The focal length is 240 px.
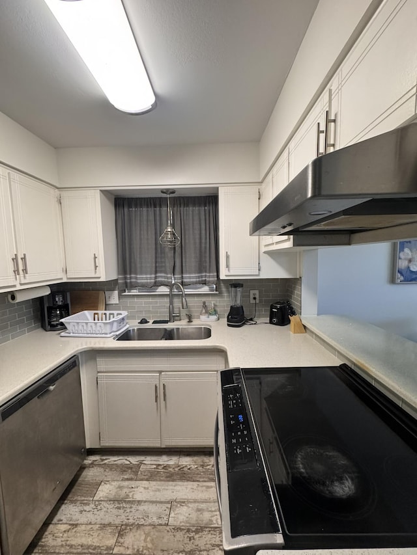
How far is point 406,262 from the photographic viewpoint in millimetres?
2334

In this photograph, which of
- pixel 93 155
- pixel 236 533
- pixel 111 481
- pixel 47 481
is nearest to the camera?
pixel 236 533

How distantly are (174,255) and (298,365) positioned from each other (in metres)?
1.55

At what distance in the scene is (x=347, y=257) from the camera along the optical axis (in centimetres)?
242

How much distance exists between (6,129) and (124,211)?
3.27 feet

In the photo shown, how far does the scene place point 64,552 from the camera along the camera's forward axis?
1.25 m

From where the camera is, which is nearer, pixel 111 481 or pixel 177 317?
pixel 111 481

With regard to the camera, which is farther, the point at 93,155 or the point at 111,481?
the point at 93,155

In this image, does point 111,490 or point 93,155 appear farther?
point 93,155

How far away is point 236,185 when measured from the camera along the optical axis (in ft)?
6.61

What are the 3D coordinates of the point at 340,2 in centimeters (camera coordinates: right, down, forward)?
(41, -86, 74)

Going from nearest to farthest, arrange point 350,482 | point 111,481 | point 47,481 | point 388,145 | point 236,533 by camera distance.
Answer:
point 388,145 < point 236,533 < point 350,482 < point 47,481 < point 111,481

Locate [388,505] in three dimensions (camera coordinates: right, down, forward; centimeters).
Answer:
(45, 58, 60)

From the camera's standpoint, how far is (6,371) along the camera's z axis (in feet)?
4.47

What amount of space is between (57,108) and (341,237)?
187 centimetres

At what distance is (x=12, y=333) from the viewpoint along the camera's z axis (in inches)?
74.6

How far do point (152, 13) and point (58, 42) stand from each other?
1.43 feet

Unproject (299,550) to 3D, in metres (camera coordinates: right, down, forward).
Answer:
(0.20, 0.59, 0.51)

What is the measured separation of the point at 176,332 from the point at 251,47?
2.00 meters

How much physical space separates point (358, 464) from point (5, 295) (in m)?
2.32

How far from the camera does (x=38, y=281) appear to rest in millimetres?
1772

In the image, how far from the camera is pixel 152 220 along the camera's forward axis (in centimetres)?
238

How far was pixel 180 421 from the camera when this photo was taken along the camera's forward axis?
182cm
